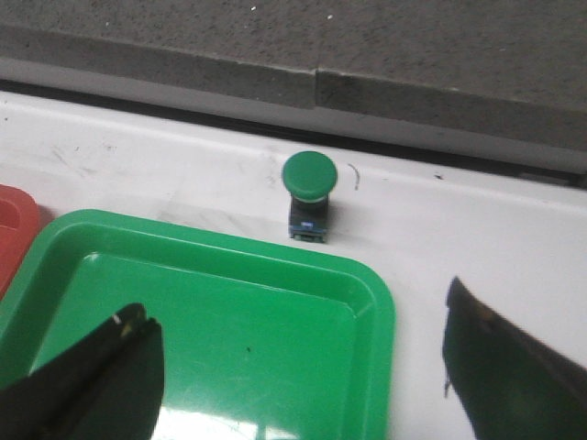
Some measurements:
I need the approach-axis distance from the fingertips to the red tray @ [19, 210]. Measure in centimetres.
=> Around 22.3cm.
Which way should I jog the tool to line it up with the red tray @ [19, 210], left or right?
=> Left.
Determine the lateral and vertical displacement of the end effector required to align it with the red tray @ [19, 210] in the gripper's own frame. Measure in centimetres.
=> Left: 21.0cm and down: 5.1cm.
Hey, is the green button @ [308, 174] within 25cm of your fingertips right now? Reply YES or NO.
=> YES.
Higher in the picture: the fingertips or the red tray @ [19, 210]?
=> The red tray @ [19, 210].
